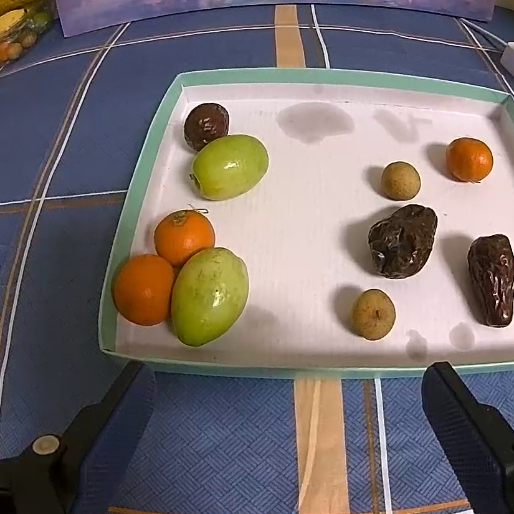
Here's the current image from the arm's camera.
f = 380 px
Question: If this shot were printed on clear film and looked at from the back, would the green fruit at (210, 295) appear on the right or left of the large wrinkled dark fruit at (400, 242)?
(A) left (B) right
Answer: B

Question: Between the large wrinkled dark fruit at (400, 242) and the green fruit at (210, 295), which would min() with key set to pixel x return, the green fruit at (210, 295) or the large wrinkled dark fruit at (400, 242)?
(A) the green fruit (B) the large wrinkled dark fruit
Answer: A

